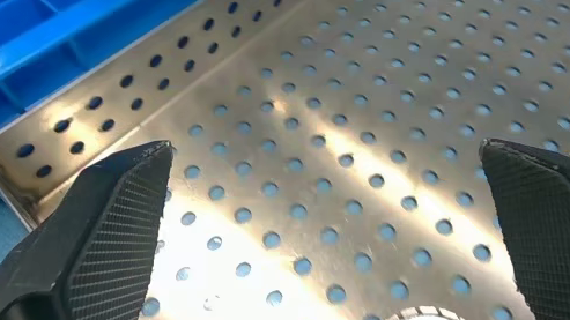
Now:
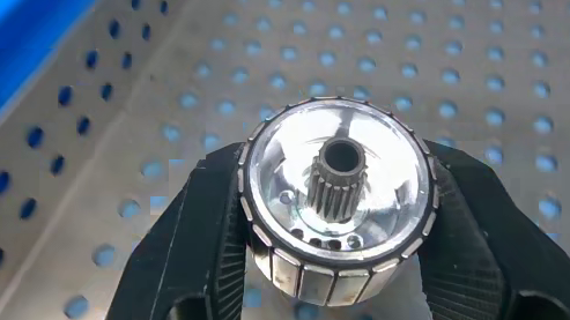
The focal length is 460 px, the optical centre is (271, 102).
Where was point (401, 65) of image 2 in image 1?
out of view
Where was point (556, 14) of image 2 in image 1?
out of view
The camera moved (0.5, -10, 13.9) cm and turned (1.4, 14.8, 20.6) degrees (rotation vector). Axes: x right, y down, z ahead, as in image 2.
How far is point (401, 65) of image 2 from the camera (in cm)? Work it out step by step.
Match in image 1: out of view, so can't triangulate
Estimated depth ≈ 18.8 cm
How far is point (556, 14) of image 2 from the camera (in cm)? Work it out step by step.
Match in image 1: out of view, so can't triangulate
Estimated depth ≈ 20.1 cm
